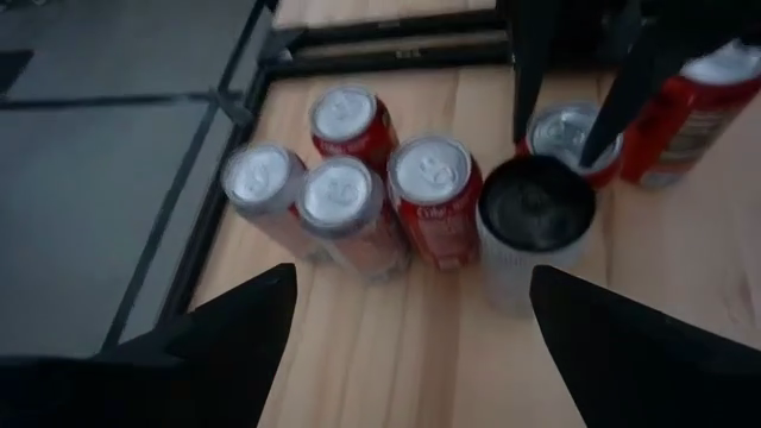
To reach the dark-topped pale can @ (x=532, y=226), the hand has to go right.
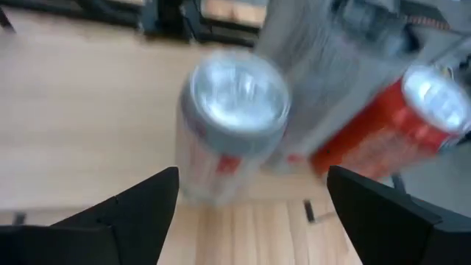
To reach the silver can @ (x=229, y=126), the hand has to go left.
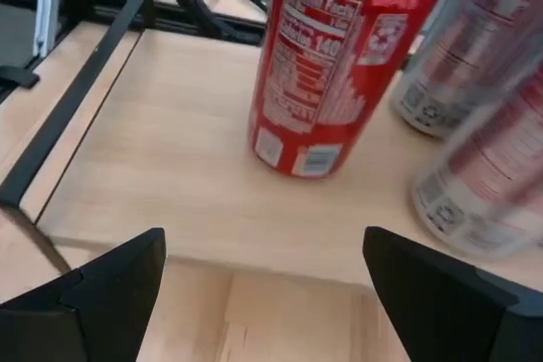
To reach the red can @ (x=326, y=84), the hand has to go right.
